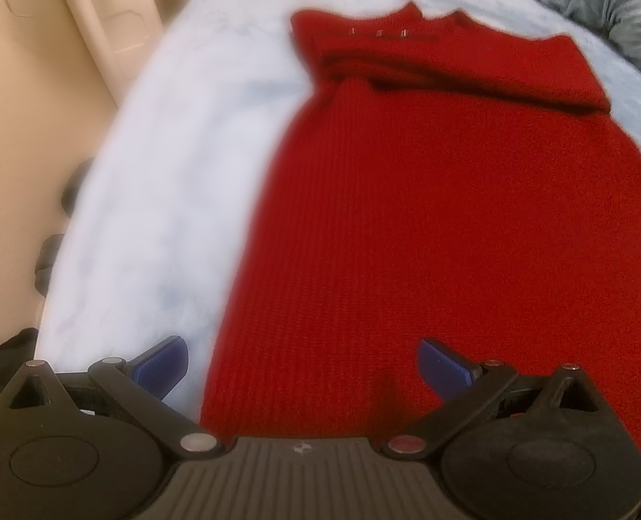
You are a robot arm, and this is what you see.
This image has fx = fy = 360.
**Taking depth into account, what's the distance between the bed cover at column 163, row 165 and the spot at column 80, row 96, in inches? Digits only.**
30.8

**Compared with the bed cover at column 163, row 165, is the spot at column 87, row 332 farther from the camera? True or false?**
False

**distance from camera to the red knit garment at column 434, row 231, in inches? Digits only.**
9.6

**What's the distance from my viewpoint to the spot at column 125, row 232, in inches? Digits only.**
10.5

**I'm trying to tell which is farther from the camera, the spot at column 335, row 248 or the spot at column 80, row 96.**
spot at column 80, row 96

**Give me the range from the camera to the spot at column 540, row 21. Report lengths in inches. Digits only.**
20.0

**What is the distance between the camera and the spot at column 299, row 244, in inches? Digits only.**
9.2

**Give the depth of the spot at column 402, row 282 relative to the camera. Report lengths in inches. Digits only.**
8.8

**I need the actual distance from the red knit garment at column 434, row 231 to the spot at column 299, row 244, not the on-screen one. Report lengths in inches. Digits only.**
3.8

